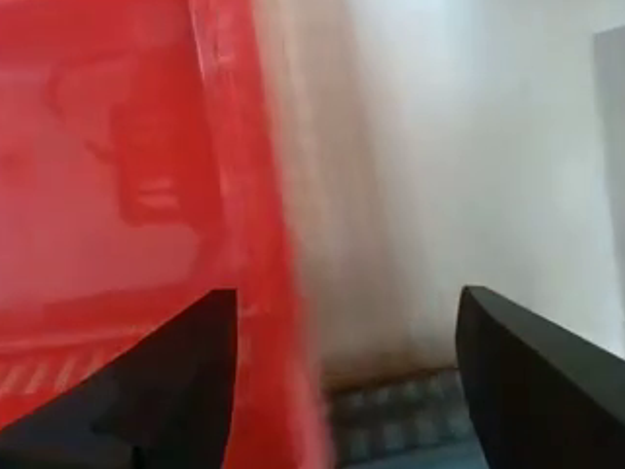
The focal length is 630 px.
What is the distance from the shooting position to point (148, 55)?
15.0 centimetres

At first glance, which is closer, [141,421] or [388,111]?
[141,421]

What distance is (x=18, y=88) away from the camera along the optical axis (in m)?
0.15

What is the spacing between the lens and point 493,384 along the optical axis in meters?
0.09

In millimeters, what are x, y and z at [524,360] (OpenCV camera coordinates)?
(27, 16, 82)

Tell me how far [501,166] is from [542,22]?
0.117ft

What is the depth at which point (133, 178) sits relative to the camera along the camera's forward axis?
159 millimetres

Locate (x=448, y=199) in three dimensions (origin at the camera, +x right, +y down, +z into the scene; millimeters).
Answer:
(35, -9, 163)

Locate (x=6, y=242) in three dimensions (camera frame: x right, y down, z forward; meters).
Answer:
(-0.082, 0.002, 0.165)

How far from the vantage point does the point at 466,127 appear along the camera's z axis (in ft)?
0.52

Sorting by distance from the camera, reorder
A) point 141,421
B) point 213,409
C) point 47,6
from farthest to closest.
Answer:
point 47,6, point 213,409, point 141,421

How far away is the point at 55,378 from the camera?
166 mm

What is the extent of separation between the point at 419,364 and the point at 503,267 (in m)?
0.04

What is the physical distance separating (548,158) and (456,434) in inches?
3.09

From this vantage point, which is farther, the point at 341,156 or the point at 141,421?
the point at 341,156

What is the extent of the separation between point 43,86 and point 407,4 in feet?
0.30

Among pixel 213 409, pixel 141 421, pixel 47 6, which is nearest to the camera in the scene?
pixel 141 421

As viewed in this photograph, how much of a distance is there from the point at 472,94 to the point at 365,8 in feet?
0.11

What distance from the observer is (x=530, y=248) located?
0.17 m

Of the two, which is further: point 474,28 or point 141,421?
point 474,28

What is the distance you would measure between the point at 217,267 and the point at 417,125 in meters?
0.06

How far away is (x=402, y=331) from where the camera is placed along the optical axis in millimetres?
174

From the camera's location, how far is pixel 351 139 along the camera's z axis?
159 millimetres
